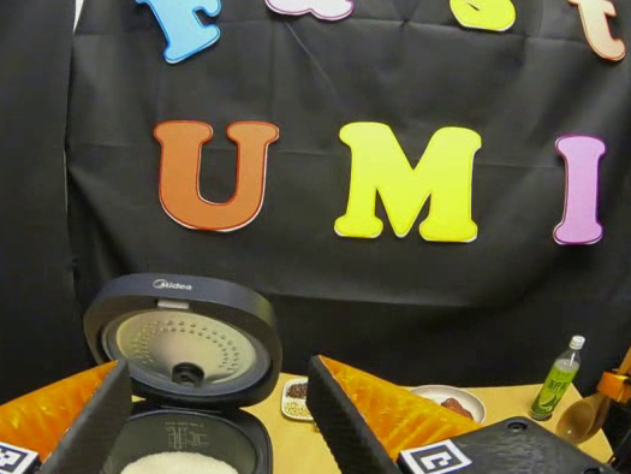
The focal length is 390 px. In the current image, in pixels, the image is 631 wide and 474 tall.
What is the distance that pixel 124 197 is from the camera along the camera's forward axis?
0.939 meters

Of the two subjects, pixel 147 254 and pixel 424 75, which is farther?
pixel 147 254

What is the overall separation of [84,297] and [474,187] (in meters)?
1.146

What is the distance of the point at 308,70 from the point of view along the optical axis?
2.860 ft

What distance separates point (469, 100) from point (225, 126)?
61.8 cm

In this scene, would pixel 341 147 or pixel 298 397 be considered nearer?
pixel 298 397

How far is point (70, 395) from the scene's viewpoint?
0.328 ft

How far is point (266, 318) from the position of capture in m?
0.372

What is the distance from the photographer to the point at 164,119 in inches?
36.25

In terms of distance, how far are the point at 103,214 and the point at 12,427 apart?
3.308 feet

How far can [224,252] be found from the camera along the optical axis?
93.1 centimetres

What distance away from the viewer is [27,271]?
2.726ft

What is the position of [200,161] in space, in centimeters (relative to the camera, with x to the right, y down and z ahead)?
(-29.1, -21.7, 92.7)

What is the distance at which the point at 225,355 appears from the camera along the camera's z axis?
1.410 ft

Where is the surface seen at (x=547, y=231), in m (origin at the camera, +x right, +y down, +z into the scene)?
(0.573, 0.002, 0.816)

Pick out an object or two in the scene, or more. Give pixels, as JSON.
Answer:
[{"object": "spoon", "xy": [599, 403]}]

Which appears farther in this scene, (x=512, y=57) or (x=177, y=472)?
(x=512, y=57)

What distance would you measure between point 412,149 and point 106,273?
91.6 cm
